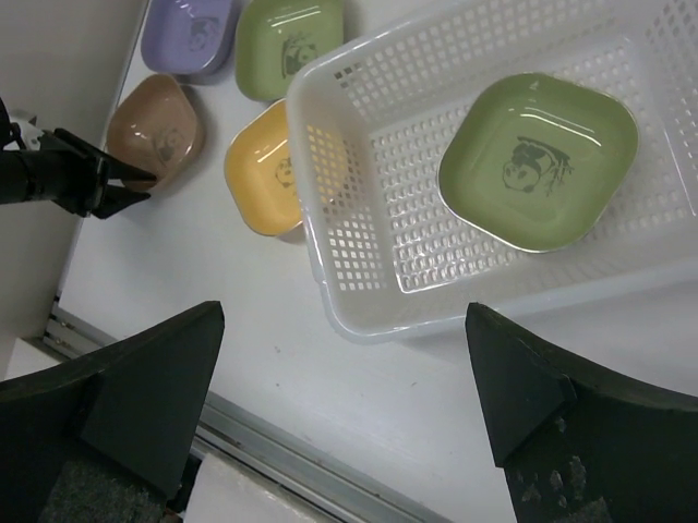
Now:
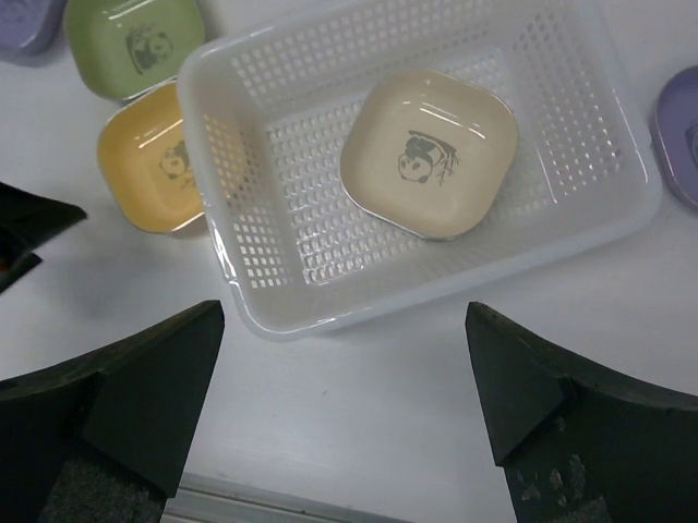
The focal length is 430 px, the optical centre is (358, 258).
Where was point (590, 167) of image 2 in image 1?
out of view
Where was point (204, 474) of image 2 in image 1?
[293, 433]
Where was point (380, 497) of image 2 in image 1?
[453, 502]
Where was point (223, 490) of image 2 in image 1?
[307, 453]
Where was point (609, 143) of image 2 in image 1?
out of view
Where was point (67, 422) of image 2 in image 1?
on the gripper
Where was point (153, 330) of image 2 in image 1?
on the gripper
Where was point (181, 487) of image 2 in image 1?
[273, 440]
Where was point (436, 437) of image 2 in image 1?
hidden
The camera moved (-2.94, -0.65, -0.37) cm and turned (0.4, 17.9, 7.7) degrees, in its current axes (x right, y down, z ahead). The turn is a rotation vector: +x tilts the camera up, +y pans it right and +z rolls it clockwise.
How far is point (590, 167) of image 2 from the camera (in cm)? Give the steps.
Same point in image 1: out of view, so can't triangulate
Depth by eye ≈ 35.8 cm
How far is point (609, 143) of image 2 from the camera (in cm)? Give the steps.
Same point in image 1: out of view, so can't triangulate
Depth by eye ≈ 33.8 cm
